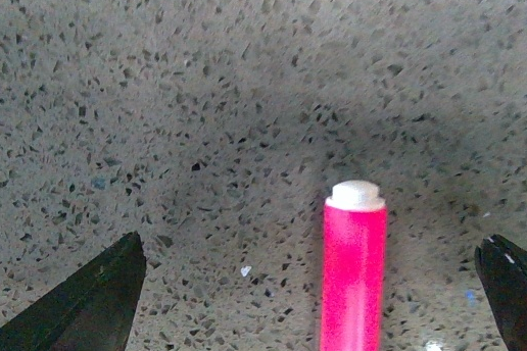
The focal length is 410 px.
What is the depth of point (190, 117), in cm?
11.1
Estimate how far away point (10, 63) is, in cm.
11.0
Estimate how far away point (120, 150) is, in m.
0.112
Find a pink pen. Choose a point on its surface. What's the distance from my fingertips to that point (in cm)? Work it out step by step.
Where the fingertips would meet: at (303, 246), depth: about 10.0 cm
Pink pen: at (354, 211), depth: about 10.1 cm
Ahead = object depth - fingertip depth = 10.1 - 10.0 = 0.1 cm
Right of the fingertips: about 1.3 cm
Down from the fingertips: about -0.8 cm
Distance = sqrt(ahead^2 + right^2 + down^2) = sqrt(0.1^2 + 1.3^2 + (-0.8)^2) = 1.5 cm
